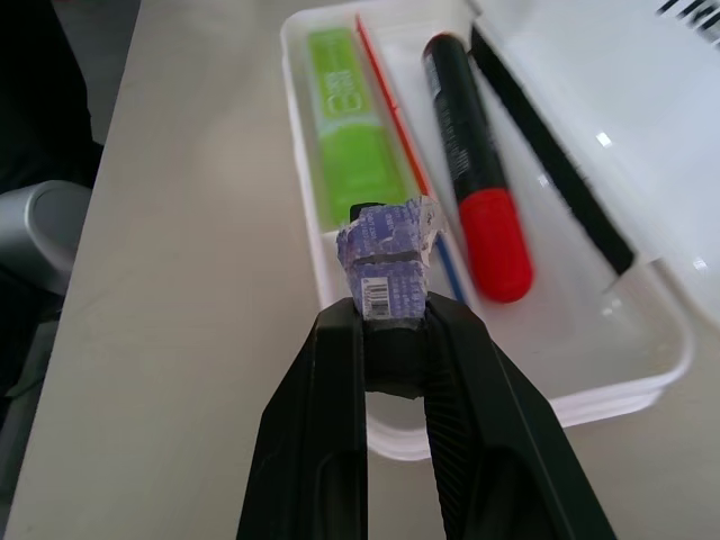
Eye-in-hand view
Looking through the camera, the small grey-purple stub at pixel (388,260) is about 3.4 in away.
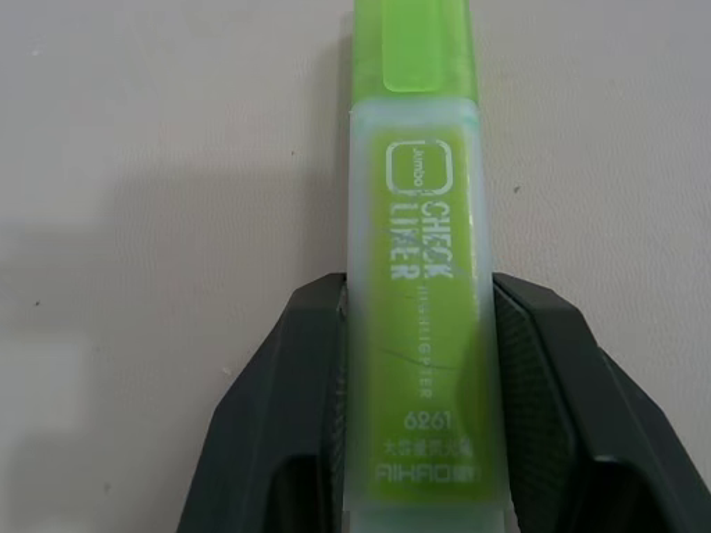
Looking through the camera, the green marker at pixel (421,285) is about 3.4 in away.
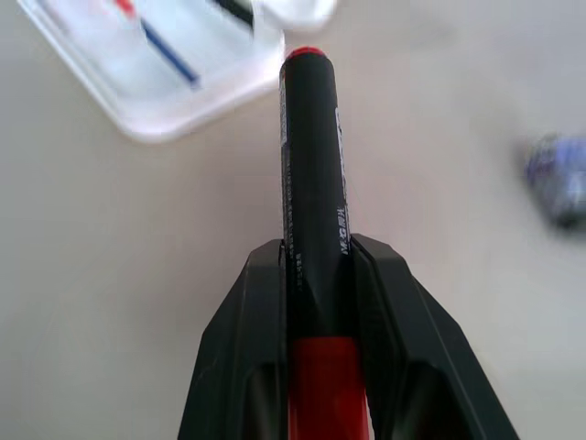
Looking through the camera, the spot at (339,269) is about 3.2 in away.
